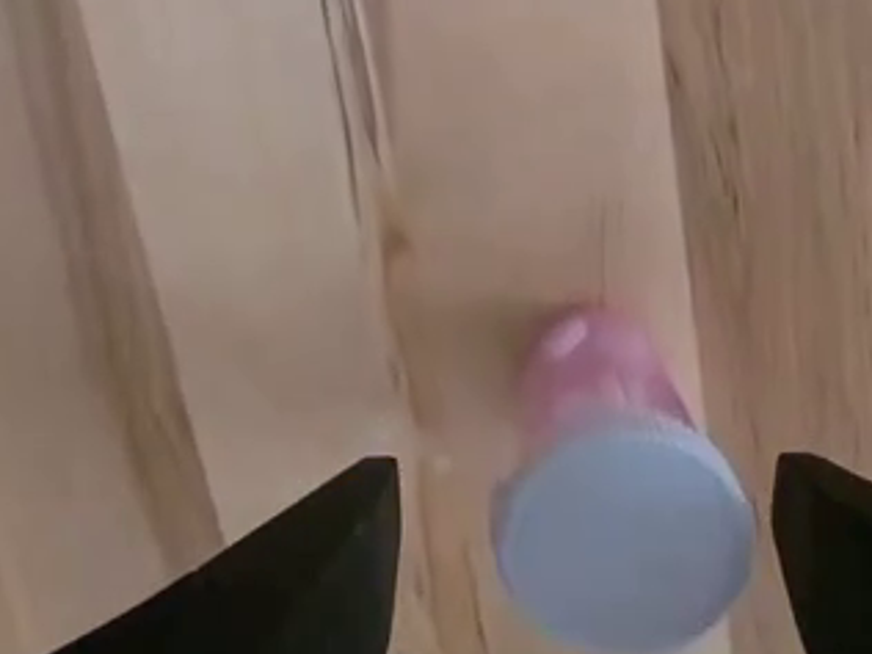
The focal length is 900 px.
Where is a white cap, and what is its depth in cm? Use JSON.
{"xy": [622, 520], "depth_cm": 9.1}
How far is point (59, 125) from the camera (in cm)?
14.3
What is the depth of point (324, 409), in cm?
15.4
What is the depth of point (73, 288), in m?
0.150
